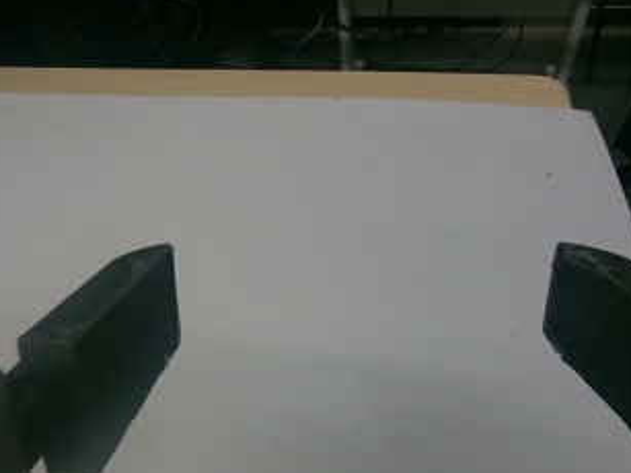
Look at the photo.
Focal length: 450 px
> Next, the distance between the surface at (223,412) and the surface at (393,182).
The distance is about 180 millimeters.
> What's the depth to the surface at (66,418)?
61 millimeters from the camera.
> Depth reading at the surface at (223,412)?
Around 203 millimeters.
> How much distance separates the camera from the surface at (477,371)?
Maybe 204 millimeters.
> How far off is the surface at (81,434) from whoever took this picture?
That's 62 millimeters.
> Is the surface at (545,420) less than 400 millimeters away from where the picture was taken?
yes
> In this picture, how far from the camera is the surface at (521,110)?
About 346 millimeters from the camera.
